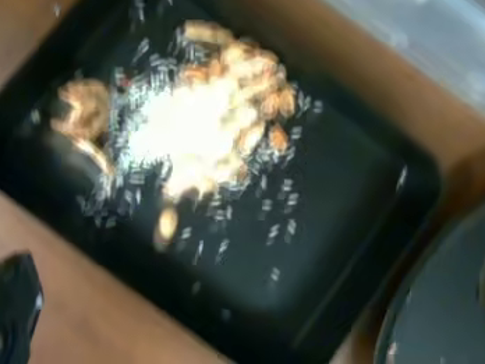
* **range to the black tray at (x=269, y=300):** 32.7cm.
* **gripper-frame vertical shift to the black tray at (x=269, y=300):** Down by 19.2cm.
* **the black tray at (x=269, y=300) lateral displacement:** Right by 0.6cm.
